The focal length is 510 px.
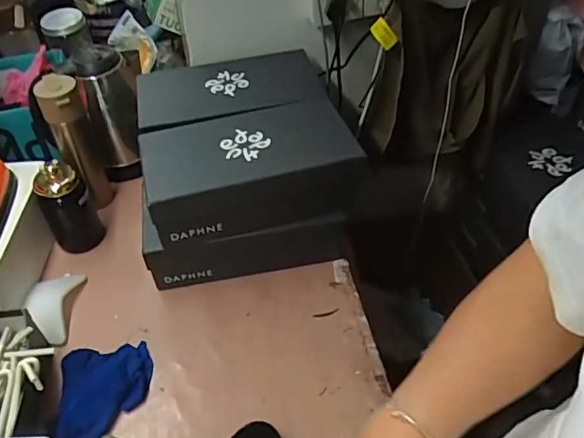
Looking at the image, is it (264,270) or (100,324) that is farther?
(264,270)

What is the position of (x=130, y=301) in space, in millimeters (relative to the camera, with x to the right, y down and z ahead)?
(-249, 127, 765)

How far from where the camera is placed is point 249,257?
0.78 metres

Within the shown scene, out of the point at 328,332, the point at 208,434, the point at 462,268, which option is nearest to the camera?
the point at 208,434

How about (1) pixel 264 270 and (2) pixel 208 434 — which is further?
(1) pixel 264 270

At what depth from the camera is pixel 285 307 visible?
74.7 centimetres

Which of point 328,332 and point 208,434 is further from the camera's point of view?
point 328,332

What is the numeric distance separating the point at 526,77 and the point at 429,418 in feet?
2.86

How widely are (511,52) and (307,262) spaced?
56.2 centimetres

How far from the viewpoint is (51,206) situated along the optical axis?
30.10 inches

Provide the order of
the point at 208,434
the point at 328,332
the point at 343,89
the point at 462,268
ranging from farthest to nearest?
the point at 462,268 > the point at 343,89 > the point at 328,332 > the point at 208,434

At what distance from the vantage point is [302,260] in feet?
2.65

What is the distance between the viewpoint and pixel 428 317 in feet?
4.38

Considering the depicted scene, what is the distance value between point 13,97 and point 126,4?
1.023ft

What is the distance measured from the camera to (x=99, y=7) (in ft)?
3.68

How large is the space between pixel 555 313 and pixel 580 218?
67 millimetres

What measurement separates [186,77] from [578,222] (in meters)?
0.65

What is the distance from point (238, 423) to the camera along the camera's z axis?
62.9cm

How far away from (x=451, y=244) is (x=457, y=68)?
0.44m

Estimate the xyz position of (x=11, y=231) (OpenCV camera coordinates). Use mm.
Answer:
(-428, 19, 752)

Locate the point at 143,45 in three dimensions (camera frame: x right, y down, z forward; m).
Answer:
(-0.301, -0.351, 1.030)

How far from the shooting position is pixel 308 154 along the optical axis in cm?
69.8

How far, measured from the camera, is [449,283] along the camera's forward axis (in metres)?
1.31
